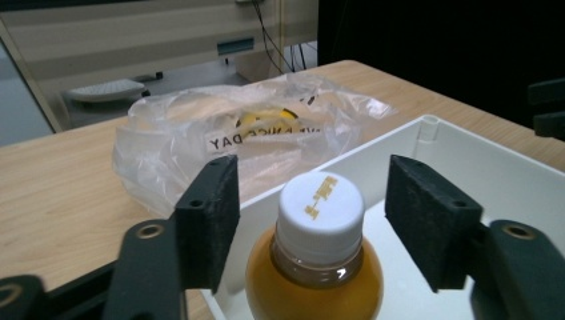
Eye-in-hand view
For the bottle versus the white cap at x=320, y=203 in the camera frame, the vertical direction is down.
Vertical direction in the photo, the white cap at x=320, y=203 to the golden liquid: down.
